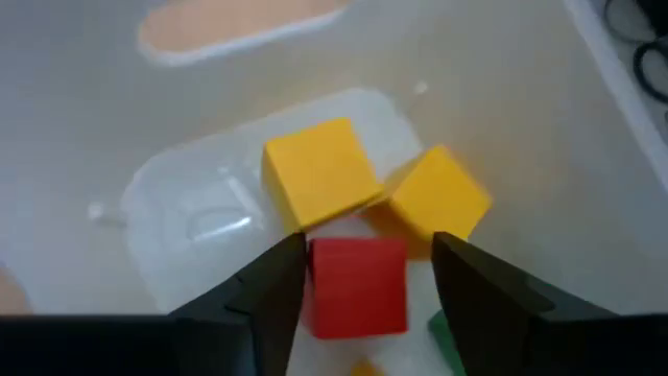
Q: Are you pointing at the yellow cube at (318, 177) closely enough that the miss is under 0.5 inches? Reply YES or NO.
A: NO
